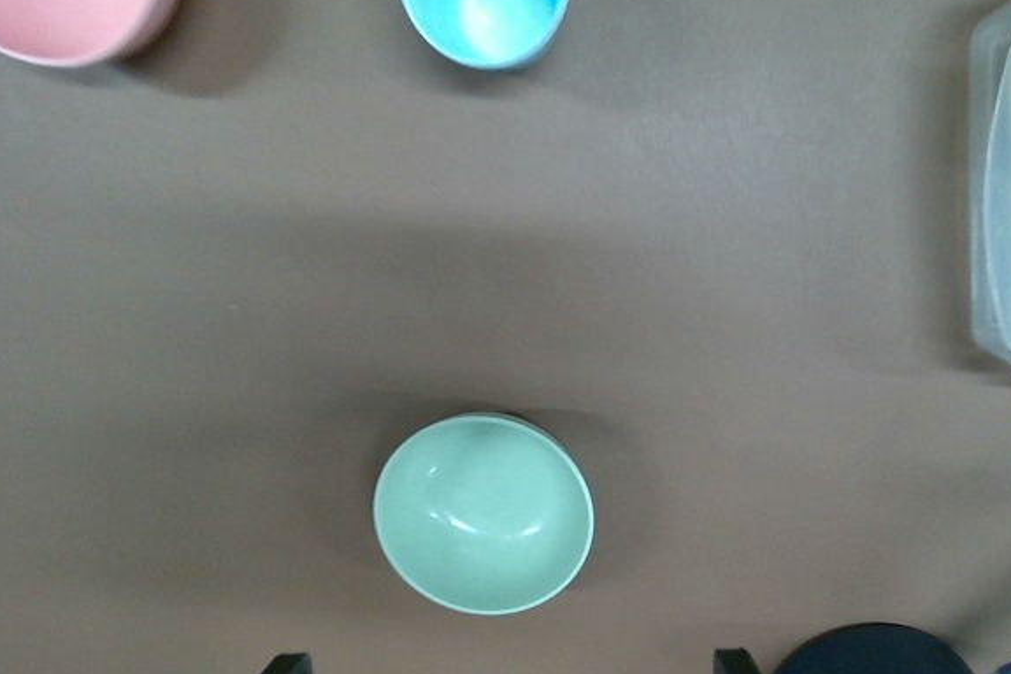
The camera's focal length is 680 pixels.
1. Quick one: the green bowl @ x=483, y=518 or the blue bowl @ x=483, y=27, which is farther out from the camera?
the green bowl
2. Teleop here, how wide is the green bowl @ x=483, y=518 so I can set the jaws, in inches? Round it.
5 inches
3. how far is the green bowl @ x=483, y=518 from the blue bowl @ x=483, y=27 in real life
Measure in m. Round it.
0.30 meters
